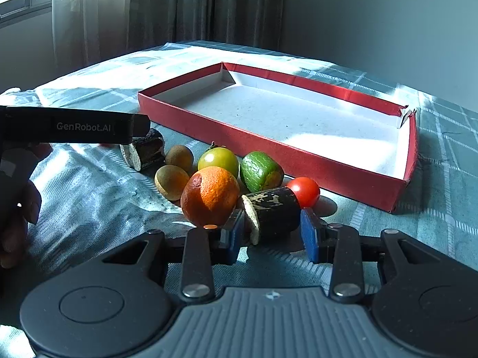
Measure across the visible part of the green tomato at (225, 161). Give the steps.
Physical span: about 3.1 cm
Opposite edges: (201, 156), (239, 164)
Apparent span = sqrt((239 - 201)^2 + (164 - 156)^2) = 39 px
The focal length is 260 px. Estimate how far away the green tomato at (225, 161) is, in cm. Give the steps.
Depth = focal length * physical span / apparent span = 260 * 3.1 / 39 = 20.7 cm
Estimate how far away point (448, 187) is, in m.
0.235
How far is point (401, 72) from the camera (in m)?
1.013
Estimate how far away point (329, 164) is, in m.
0.204
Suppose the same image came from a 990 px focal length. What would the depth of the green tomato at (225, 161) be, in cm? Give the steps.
Depth = focal length * physical span / apparent span = 990 * 3.1 / 39 = 78.7 cm
